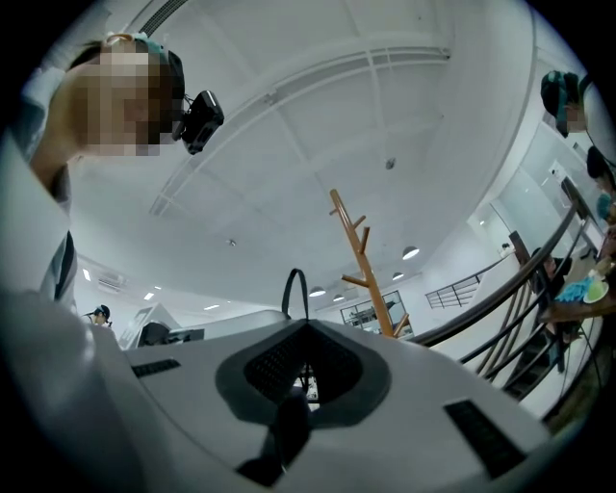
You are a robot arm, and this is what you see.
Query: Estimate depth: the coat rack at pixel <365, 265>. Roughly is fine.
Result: 0.4 metres
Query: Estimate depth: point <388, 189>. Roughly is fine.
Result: 2.9 metres
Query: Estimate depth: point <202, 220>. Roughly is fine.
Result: 2.4 metres
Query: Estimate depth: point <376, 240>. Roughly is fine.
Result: 4.3 metres
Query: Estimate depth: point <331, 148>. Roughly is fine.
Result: 2.1 metres
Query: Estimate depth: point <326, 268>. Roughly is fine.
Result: 5.1 metres
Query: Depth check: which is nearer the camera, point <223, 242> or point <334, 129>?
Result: point <334, 129>
